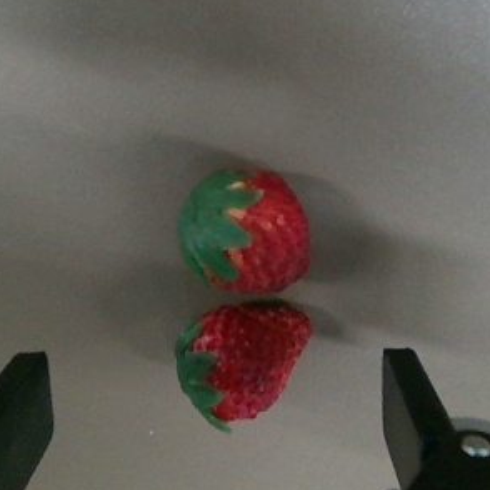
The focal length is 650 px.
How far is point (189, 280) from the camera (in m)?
0.183
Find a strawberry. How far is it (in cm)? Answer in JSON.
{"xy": [235, 355], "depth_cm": 17.1}
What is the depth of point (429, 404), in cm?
13.1
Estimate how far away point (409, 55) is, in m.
0.159
